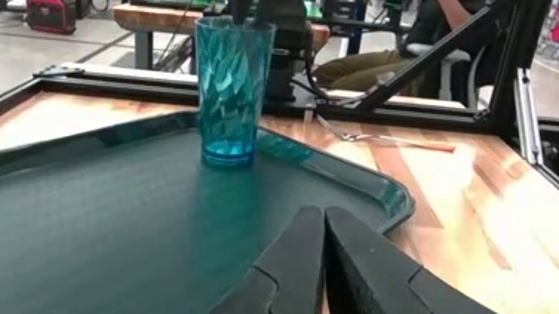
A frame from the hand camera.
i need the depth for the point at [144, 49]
I'd estimate 70.4in.

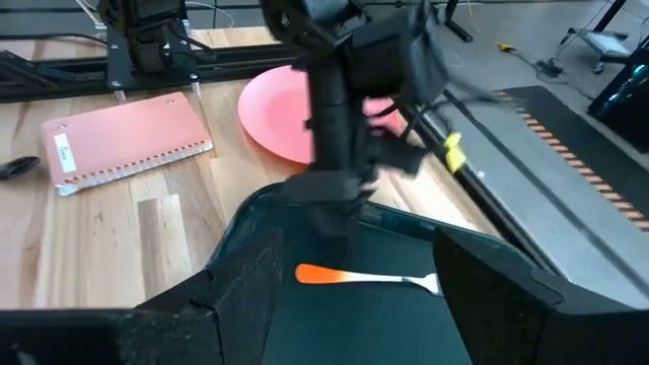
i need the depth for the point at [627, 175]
I'd estimate 78.4in.

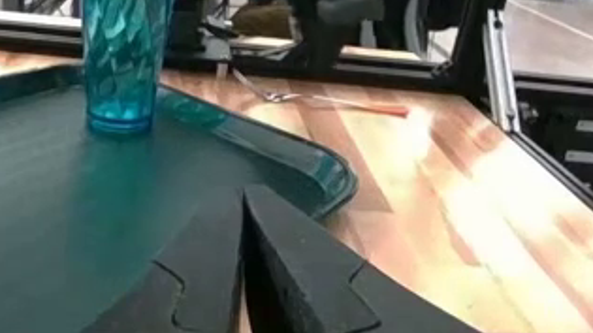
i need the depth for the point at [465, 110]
I'd estimate 29.7in.

